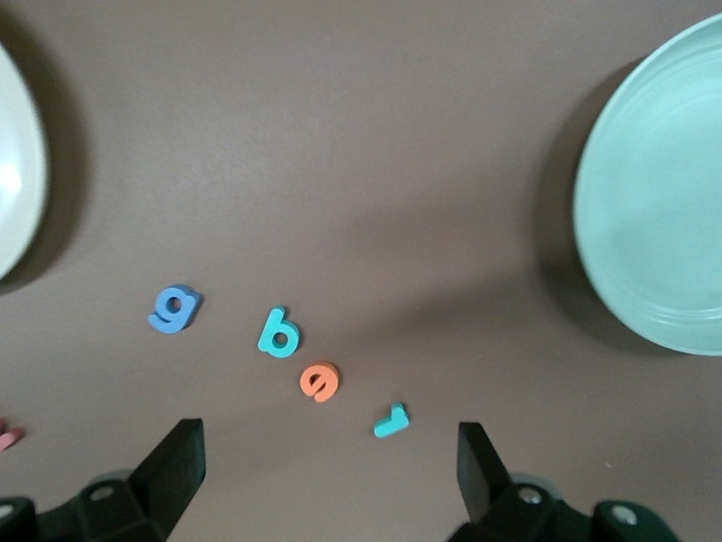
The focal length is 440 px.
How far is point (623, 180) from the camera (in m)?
0.269
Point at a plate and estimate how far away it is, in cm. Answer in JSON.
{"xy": [648, 191], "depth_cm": 27.1}
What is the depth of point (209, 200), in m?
0.281
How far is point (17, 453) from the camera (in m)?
0.320
